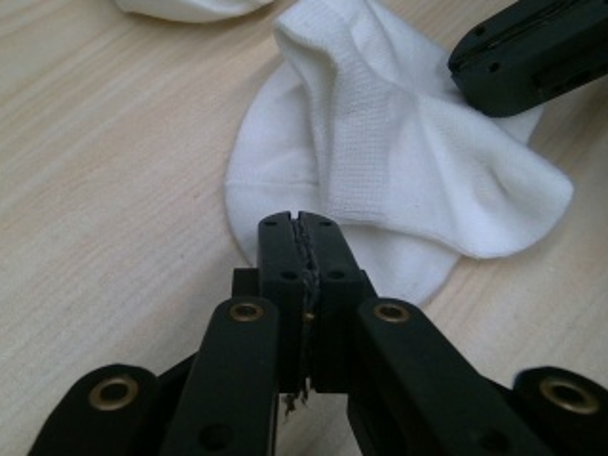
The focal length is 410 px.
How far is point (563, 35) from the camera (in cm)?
10.6
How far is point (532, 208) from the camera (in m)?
0.115
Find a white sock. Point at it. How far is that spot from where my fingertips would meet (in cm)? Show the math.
Where the fingertips would meet: pixel (295, 255), depth: about 11.4 cm
White sock: pixel (367, 149), depth: about 10.2 cm
Ahead = object depth - fingertip depth = 10.2 - 11.4 = -1.2 cm
Right of the fingertips: about 1.7 cm
Down from the fingertips: about -2.7 cm
Distance = sqrt(ahead^2 + right^2 + down^2) = sqrt((-1.2)^2 + 1.7^2 + (-2.7)^2) = 3.4 cm
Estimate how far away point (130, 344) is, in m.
0.105
